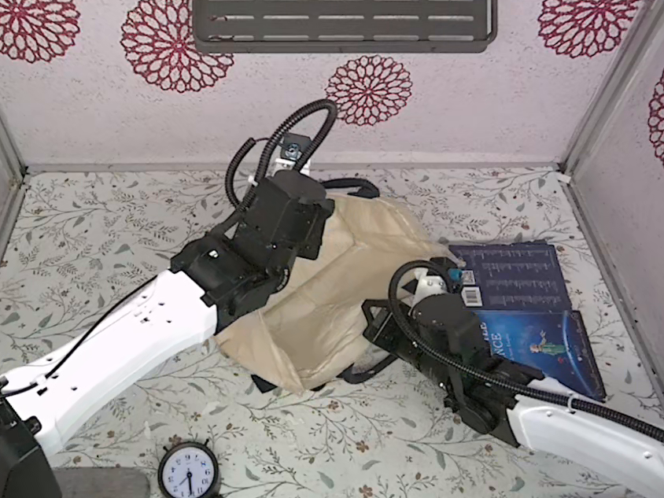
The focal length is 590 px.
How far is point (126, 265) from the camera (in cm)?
108.1
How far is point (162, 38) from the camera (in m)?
1.05
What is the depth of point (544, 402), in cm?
58.0
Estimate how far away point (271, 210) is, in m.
0.56
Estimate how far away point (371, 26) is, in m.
0.95
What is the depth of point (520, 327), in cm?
92.0
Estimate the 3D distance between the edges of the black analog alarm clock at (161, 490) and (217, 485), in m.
0.08
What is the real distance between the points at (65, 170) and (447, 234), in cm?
79.4
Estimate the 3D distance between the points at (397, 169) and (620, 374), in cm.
55.2
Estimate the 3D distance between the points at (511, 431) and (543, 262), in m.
0.46
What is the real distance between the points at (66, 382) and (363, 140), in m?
0.92
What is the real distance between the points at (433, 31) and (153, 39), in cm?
48.6
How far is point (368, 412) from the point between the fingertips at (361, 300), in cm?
18.7
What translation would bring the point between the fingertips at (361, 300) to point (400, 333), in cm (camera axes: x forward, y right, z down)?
-19.4, 1.4, 1.2
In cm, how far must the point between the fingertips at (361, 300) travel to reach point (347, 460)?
23.7
